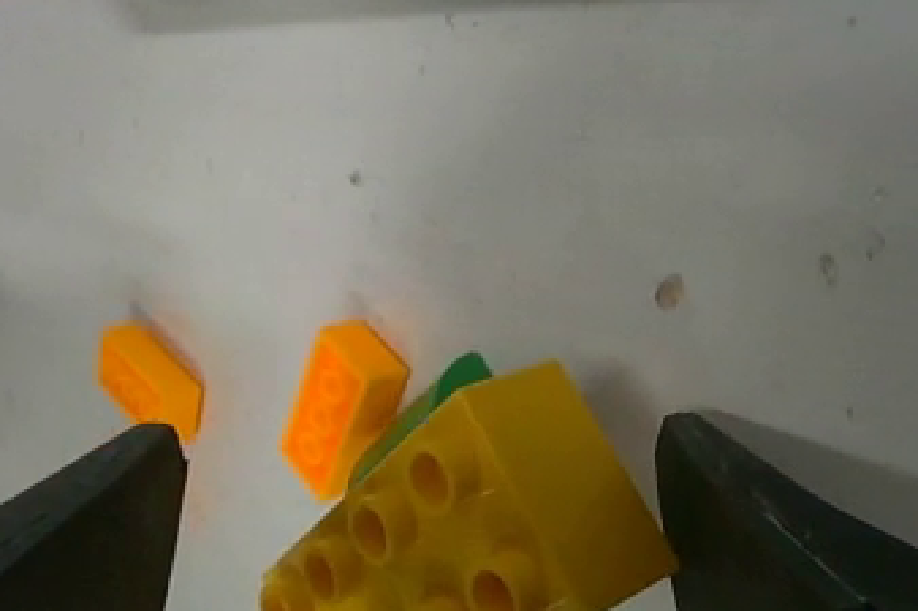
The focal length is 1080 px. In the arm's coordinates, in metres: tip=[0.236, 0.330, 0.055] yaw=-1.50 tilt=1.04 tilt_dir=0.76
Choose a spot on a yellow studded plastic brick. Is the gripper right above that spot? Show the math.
Yellow studded plastic brick: pixel (501, 525)
Going straight down, the gripper lands at: (418, 439)
Gap right in the image ≈ 0.022 m
Gap up in the image ≈ -0.005 m
Image right, in the arm's axes = (cos(yaw), sin(yaw)) = (cos(-1.50), sin(-1.50)) = (0.071, -0.997)
Image up, in the arm's axes = (-sin(yaw), cos(yaw)) = (0.997, 0.071)
Move = gap right × image right + gap up × image up = 0.022 × (0.071, -0.997) + (-0.005) × (0.997, 0.071) = (-0.003, -0.022) m
Target = tip + move = (0.236, 0.330) + (-0.003, -0.022) = (0.233, 0.308) m
Distance to move = √((-0.003)² + (-0.022)²) = 0.022 m
Lined up (within 0.02 m)? 0.022 ≥ 0.02, so no
